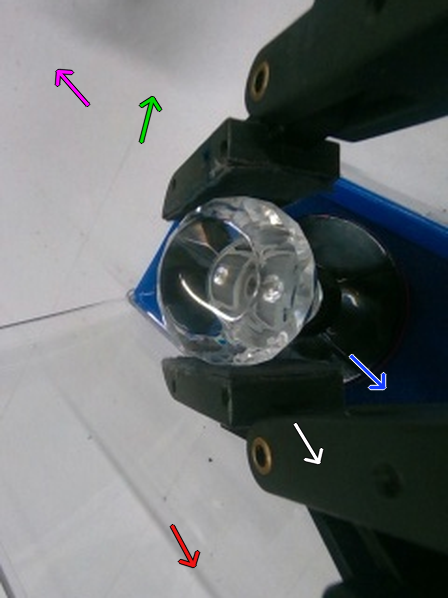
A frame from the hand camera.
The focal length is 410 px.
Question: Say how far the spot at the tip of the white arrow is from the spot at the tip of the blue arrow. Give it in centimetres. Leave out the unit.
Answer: 6.4

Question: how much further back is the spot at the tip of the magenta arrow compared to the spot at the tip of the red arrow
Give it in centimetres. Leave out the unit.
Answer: 9.8

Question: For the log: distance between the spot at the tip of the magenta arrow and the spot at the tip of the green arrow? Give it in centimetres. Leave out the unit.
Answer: 9.2

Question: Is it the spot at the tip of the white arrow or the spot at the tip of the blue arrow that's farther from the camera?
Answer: spot at the tip of the blue arrow

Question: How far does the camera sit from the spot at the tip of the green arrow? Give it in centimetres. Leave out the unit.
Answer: 21.2

